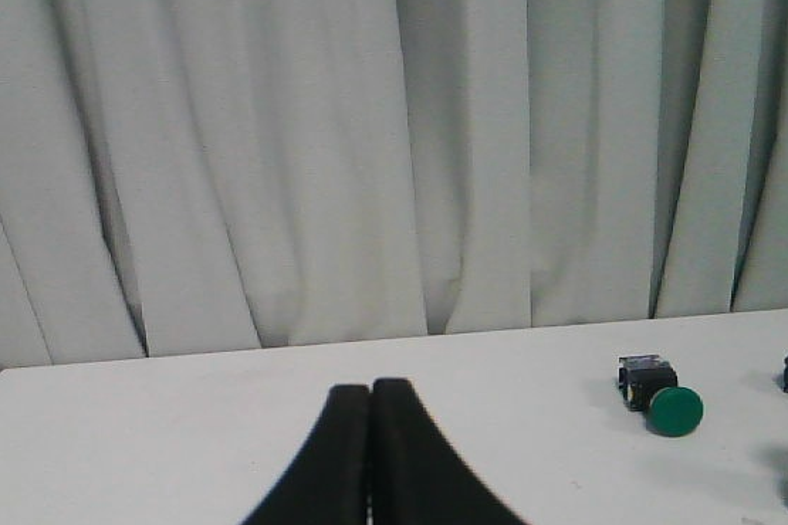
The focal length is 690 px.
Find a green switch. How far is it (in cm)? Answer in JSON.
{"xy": [659, 395], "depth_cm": 50.3}
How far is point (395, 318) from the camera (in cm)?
69.4
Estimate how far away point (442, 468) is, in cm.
8.7
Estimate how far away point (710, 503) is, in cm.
46.2
